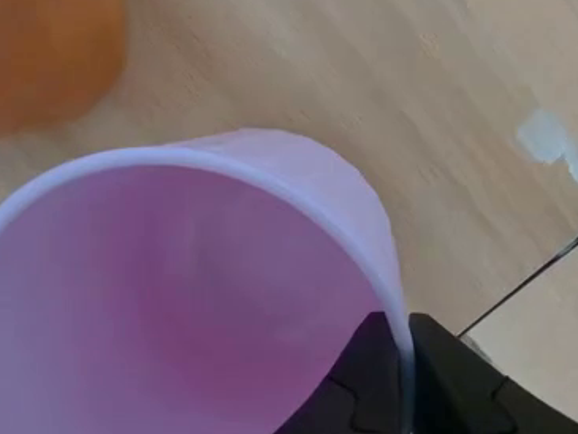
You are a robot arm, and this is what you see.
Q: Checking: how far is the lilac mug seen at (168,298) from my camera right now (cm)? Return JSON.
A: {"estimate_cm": 15.4}
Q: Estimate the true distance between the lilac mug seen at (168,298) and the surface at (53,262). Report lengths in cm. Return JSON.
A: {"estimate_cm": 4.2}
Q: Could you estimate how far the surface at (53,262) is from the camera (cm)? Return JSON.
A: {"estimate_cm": 11.8}
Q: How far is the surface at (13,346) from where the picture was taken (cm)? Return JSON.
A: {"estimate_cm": 11.1}
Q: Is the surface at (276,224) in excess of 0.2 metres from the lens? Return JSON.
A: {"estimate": false}
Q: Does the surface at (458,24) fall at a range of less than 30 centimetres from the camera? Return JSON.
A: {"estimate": true}
